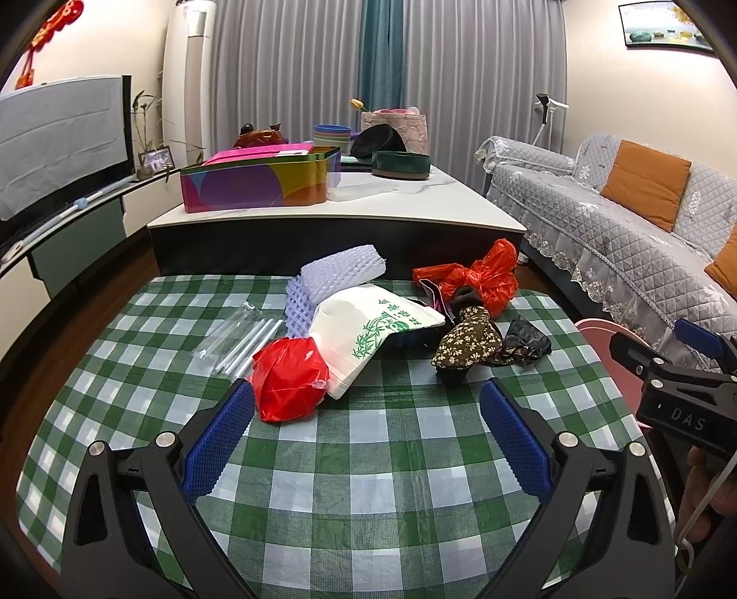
Please report the distance between the lens and the spot at pixel (224, 273).
A: 11.0 cm B: 40.1 cm C: 21.0 cm
-> B
What distance is the checked tablecloth at (369, 484) from the camera at?
A: 44.2 cm B: 17.6 cm C: 27.9 cm
-> B
Give me the depth of the spot at pixel (566, 193).
A: 86.8 cm B: 181.5 cm
-> A
In this picture, how far from the camera is the spot at pixel (482, 288)?
A: 10.3 cm B: 5.7 cm C: 18.5 cm D: 33.3 cm
-> D
I'd like the distance from the camera to the spot at pixel (277, 528).
A: 14.0 cm B: 29.2 cm
-> A
